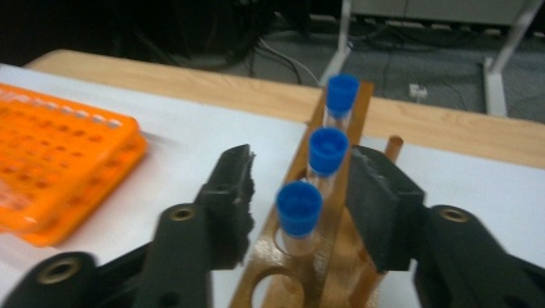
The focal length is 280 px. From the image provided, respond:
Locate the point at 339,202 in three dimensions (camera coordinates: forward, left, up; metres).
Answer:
(0.142, -0.035, -0.025)

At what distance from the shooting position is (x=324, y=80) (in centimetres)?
146.1

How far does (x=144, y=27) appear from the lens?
141.3 cm

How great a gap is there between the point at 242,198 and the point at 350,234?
0.485 feet

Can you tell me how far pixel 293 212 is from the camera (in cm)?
10.0

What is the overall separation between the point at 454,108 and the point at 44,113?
4.774ft

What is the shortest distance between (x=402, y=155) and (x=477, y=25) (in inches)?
75.53

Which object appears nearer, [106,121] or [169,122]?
[106,121]

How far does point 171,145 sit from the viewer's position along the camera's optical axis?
0.997 feet

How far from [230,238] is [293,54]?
69.60 inches

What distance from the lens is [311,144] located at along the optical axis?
108 mm

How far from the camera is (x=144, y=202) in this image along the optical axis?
255 millimetres

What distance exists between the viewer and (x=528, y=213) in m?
0.22

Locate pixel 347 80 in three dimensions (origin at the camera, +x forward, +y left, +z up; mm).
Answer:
(145, -39, 38)

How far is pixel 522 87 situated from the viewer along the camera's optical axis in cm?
132.0

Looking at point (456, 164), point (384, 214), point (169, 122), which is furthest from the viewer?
point (169, 122)

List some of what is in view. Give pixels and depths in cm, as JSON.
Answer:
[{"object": "blue-capped tube", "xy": [298, 213], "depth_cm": 10.0}]

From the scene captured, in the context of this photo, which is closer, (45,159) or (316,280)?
(316,280)
